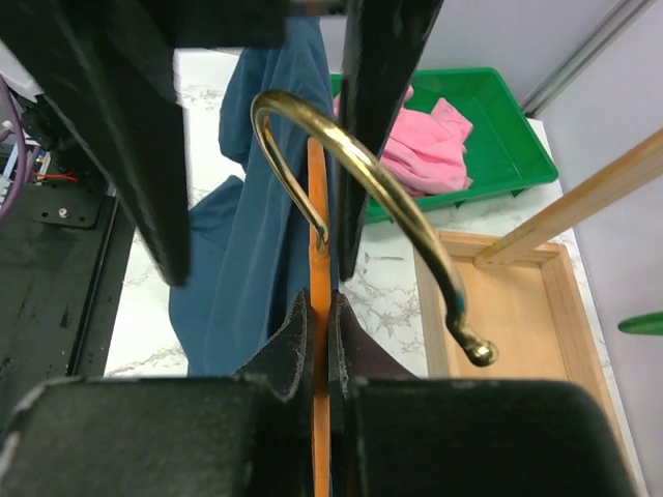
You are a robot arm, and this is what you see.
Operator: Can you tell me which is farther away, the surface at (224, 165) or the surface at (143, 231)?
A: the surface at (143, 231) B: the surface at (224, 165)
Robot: B: the surface at (224, 165)
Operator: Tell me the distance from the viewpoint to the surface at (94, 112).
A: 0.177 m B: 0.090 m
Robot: B: 0.090 m
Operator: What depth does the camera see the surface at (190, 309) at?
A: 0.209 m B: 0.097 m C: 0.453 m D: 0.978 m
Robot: C: 0.453 m
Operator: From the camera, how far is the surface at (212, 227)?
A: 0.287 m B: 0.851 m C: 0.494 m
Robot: C: 0.494 m
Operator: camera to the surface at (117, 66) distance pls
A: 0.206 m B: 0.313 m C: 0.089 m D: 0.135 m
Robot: C: 0.089 m
